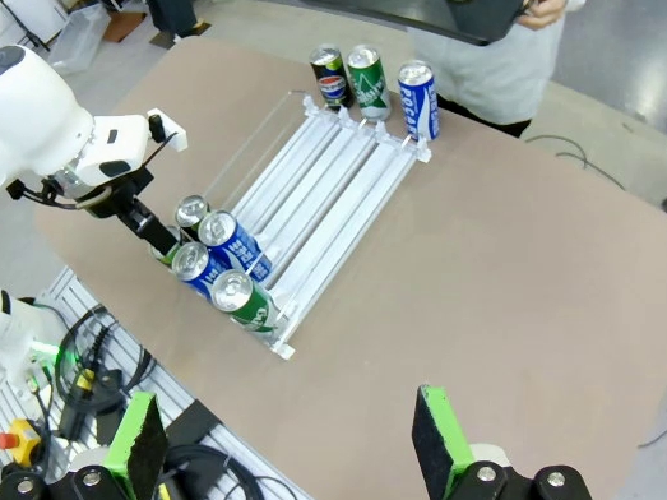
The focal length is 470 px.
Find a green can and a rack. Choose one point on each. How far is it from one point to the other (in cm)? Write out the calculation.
Green can: pixel (365, 64), depth ≈ 64.2 cm
Rack: pixel (307, 194), depth ≈ 72.3 cm
Offset across the image ≈ 20.4 cm
Depth offset = 72.3 − 64.2 = 8.1 cm
Total distance = √(offset across the image² + depth offset²) = √(20.4² + 8.1²) = 21.9 cm
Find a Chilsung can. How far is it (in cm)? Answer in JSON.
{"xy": [416, 77], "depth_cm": 60.2}
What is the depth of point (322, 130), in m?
0.772
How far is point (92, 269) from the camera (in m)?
0.814
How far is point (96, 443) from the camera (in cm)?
81.6
